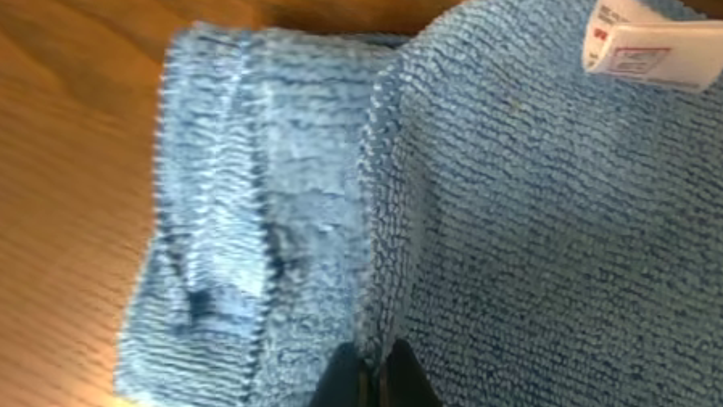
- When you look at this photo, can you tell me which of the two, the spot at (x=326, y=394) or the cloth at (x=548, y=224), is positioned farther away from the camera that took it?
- Looks like the cloth at (x=548, y=224).
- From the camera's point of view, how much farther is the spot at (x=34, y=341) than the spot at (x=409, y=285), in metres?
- by 0.042 m
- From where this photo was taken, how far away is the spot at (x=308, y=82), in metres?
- Somewhere near 0.111 m.
